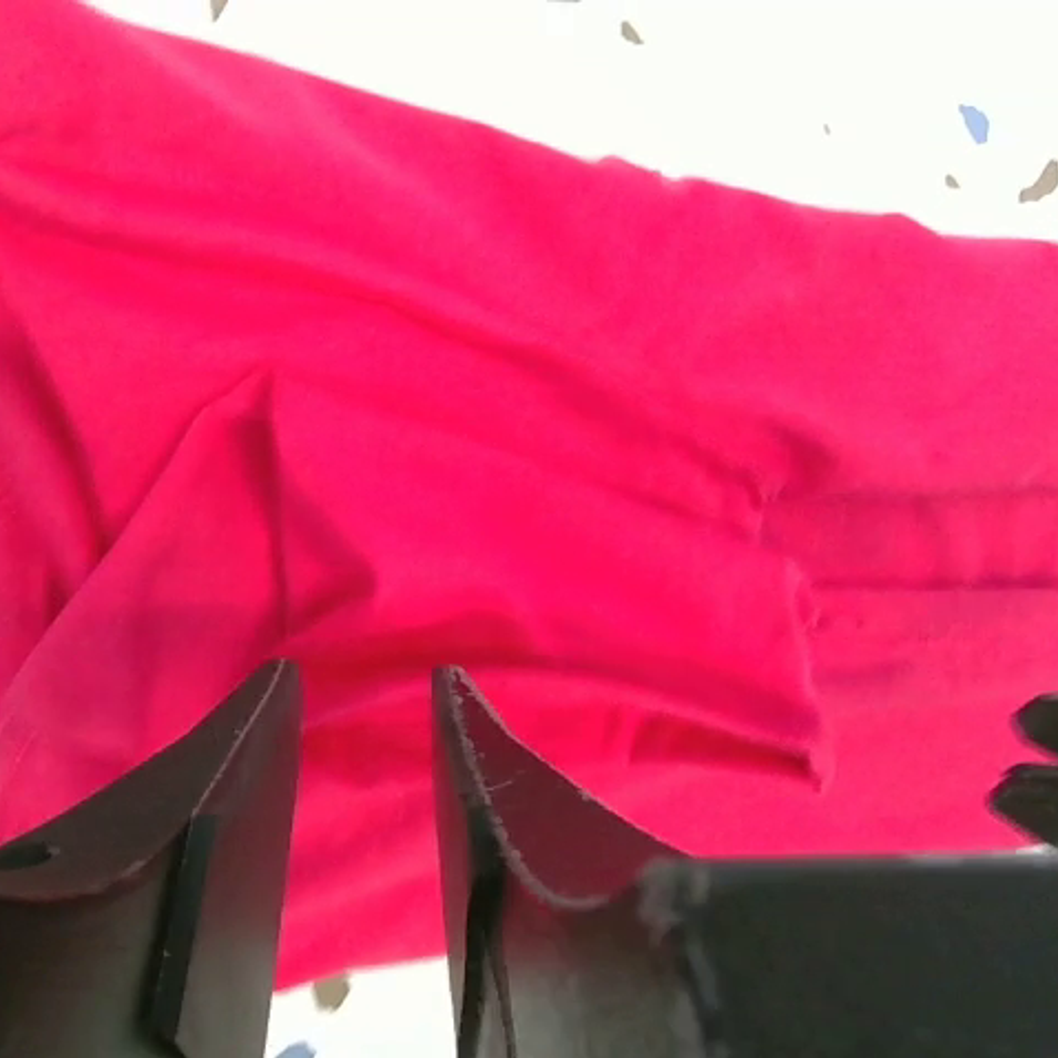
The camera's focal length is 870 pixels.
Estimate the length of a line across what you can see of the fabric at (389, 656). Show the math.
Real span ≈ 22.3 cm
Edges: (309, 980), (517, 140)
Span in pixels = √((517 - 309)² + (980 - 140)²) = 865 px
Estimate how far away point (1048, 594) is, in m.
0.29
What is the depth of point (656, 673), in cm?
22.9
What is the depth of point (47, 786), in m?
0.18
